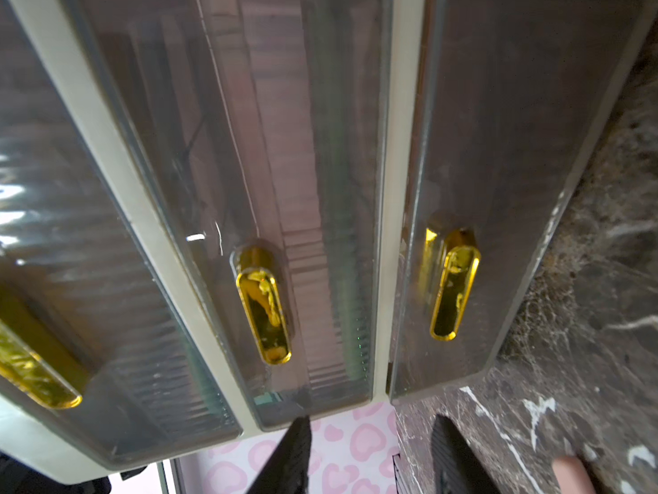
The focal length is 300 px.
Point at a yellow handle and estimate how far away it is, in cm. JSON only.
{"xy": [29, 347], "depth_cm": 9.3}
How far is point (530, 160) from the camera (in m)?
0.104
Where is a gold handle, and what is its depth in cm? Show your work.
Pixel: (256, 267)
Edge pixels: (244, 309), (281, 302)
Apparent size = √((281 − 244)² + (309 − 302)²) = 38 px
Real size ≈ 1.2 cm
Distance = focal length × real size / apparent size = 300 × 1.2 / 38 = 9.5 cm
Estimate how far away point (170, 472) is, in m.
0.483
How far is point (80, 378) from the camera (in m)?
0.109
